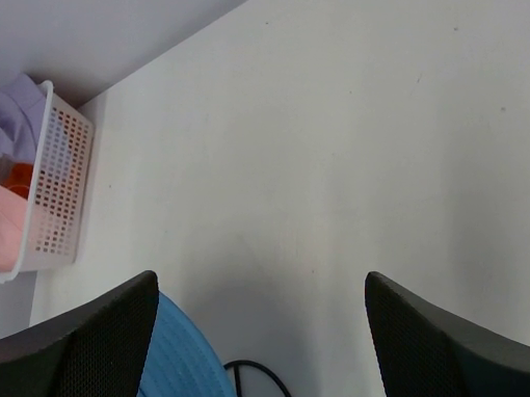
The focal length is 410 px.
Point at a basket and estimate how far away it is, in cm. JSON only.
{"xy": [49, 243], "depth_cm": 67.4}
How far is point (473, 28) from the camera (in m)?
0.34
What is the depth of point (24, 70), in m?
0.74
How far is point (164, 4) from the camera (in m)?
0.58
